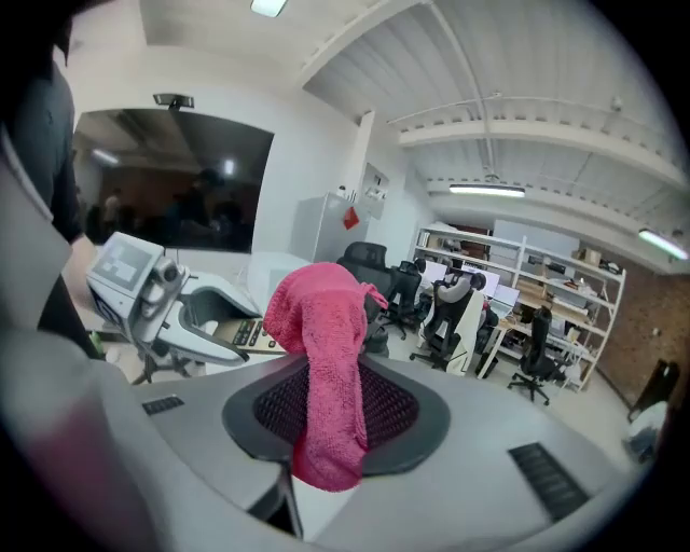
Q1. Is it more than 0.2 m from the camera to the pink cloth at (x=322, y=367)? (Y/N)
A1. N.

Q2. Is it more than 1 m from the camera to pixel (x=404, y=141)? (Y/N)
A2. Y.

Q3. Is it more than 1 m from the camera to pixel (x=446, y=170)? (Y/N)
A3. Y.

